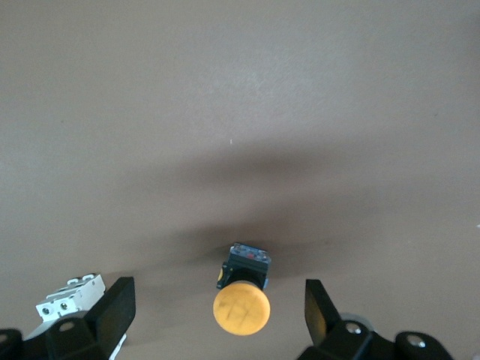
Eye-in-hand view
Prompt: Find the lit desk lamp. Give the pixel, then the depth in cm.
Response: lit desk lamp not found

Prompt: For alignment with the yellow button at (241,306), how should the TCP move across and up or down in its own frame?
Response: 1.1 centimeters to the right, 2.9 centimeters down

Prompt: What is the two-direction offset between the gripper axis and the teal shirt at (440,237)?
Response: not visible

